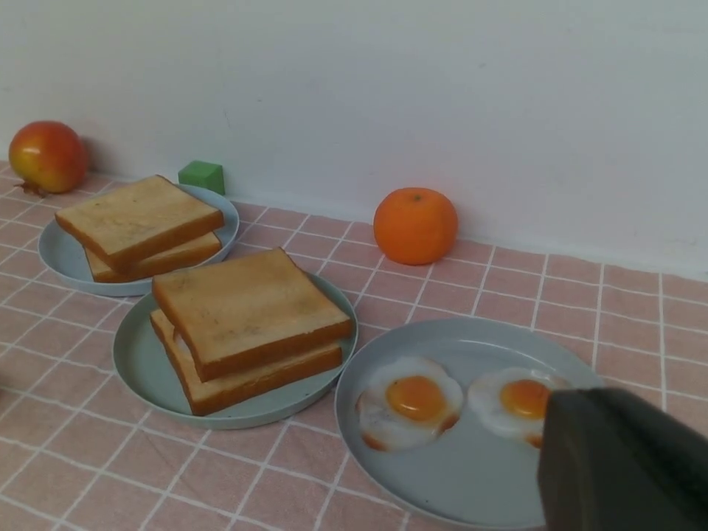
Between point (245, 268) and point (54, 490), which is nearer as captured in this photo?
point (54, 490)

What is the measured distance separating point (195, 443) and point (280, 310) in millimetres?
113

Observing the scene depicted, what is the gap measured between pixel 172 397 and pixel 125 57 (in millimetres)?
388

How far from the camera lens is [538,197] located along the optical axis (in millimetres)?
618

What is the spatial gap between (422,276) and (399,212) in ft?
0.203

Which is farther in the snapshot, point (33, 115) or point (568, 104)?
point (33, 115)

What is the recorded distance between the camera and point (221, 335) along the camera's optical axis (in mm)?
462

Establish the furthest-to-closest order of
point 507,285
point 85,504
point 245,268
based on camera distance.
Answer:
1. point 507,285
2. point 245,268
3. point 85,504

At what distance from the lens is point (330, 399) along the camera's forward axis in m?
0.477

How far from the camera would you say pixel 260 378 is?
47.0 centimetres

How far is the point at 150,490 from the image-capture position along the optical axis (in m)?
0.410

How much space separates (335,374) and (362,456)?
3.10 inches

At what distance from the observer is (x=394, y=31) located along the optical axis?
1.905 ft

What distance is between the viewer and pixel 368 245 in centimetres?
64.8

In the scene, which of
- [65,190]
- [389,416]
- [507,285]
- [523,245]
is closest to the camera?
[389,416]

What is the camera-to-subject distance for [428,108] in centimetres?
60.8

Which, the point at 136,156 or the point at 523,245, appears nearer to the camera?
the point at 523,245

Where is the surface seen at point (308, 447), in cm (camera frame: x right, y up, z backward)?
(-3.0, -12.0, -43.9)

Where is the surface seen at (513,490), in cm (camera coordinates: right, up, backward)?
(9.6, -13.6, -40.7)

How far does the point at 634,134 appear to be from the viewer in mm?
562

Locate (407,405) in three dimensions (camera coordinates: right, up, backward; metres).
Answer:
(0.036, -0.096, -0.457)

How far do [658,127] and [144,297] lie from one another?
17.27 inches

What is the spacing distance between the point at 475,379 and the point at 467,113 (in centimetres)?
24.4
